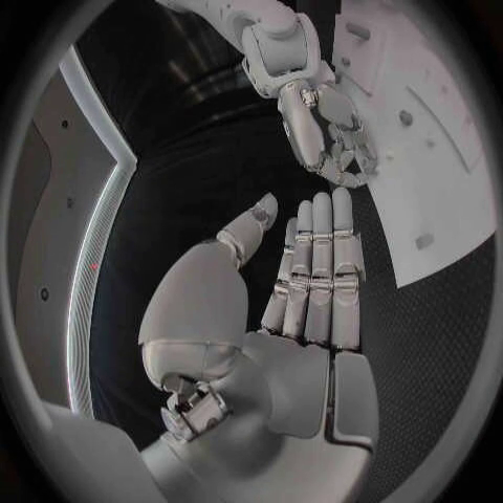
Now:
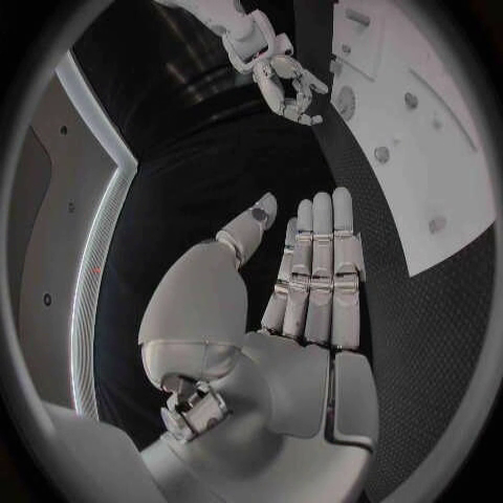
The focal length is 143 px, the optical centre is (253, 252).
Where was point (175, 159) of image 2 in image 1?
[174, 158]
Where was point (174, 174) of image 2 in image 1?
[173, 173]
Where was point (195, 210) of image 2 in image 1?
[194, 210]
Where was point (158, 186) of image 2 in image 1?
[157, 184]
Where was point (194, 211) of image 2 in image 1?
[193, 211]
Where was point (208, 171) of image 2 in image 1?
[207, 171]
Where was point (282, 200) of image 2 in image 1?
[282, 201]
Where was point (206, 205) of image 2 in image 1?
[205, 206]
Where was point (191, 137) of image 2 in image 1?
[190, 137]
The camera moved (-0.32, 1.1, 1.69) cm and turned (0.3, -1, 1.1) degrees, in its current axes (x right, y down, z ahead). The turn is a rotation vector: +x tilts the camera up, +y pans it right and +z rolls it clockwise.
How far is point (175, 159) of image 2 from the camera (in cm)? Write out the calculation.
Same point in image 1: (174, 158)
Lens distortion: too large to triangulate
Depth ≈ 119.0 cm
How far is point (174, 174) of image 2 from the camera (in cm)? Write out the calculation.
Same point in image 1: (173, 173)
Lens distortion: too large to triangulate
Depth ≈ 109.3 cm
